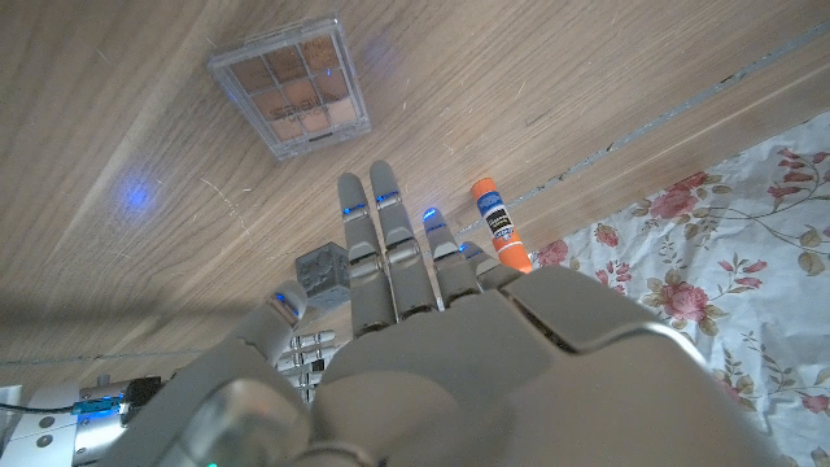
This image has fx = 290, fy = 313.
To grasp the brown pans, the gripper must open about 55 millimetres.
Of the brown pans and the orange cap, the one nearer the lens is the brown pans.
